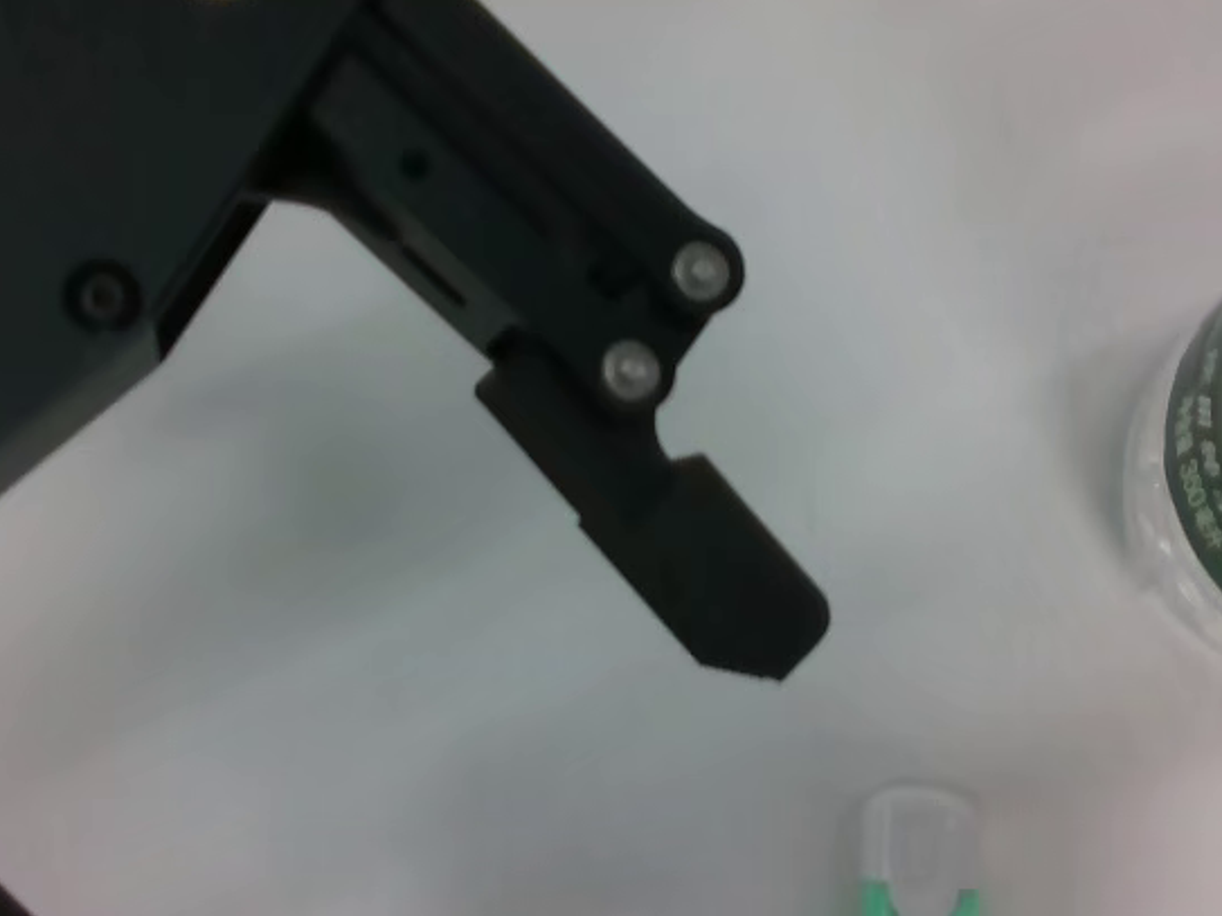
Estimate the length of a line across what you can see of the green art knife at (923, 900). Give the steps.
Physical size ≈ 1.5 cm
Opposite edges: (863, 900), (980, 900)
Size in pixels = 980 − 863 = 117 px
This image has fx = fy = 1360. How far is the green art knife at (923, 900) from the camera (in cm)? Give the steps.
Distance = focal length × physical size ÷ size in pixels = 1360 × 1.5 ÷ 117 = 17.4 cm
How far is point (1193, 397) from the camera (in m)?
0.166
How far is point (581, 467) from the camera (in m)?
0.120
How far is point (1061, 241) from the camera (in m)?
0.210
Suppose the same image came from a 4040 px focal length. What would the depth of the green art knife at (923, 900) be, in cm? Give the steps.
Distance = focal length × physical size ÷ size in pixels = 4040 × 1.5 ÷ 117 = 51.8 cm
